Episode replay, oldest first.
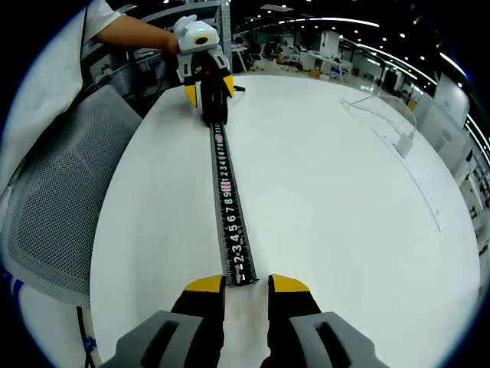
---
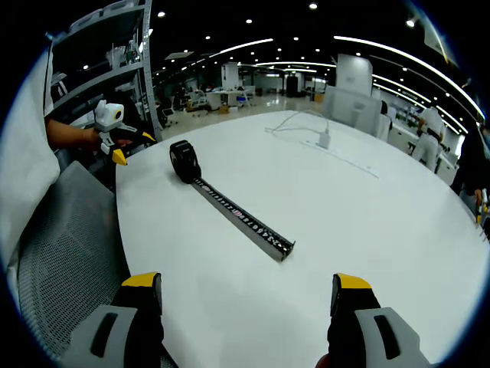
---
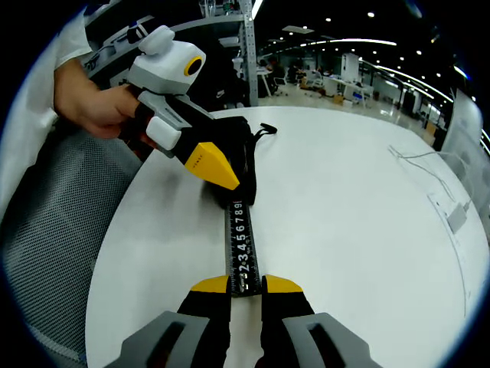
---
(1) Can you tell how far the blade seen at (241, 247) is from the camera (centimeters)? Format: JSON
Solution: {"estimate_cm": 13.4}
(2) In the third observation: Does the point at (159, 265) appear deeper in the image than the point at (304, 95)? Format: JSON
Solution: {"estimate": false}
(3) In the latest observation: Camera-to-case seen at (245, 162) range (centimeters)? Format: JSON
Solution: {"estimate_cm": 16.4}
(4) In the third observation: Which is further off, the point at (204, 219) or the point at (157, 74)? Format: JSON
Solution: {"estimate": "point at (204, 219)"}
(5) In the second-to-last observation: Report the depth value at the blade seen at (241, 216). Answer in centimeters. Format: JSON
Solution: {"estimate_cm": 24.7}
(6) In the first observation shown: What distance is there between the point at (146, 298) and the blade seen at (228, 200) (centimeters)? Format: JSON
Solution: {"estimate_cm": 13.6}
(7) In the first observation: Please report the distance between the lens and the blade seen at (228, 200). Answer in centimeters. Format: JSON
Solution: {"estimate_cm": 16.9}
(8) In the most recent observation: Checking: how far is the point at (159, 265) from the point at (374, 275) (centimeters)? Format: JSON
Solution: {"estimate_cm": 21.7}
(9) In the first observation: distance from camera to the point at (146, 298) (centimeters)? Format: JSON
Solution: {"estimate_cm": 11.3}
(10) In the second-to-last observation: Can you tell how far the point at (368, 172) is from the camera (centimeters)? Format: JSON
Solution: {"estimate_cm": 35.5}
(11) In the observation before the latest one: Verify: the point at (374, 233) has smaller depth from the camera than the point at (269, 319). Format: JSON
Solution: {"estimate": false}
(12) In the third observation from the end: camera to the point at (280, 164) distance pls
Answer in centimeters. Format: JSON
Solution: {"estimate_cm": 20.6}
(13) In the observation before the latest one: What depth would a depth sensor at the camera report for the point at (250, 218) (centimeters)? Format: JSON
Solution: {"estimate_cm": 24.2}
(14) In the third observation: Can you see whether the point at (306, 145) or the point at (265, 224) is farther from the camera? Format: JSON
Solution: {"estimate": "point at (306, 145)"}
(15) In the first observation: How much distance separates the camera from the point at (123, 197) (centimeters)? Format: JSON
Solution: {"estimate_cm": 17.7}
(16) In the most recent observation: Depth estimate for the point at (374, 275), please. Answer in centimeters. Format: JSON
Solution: {"estimate_cm": 10.9}
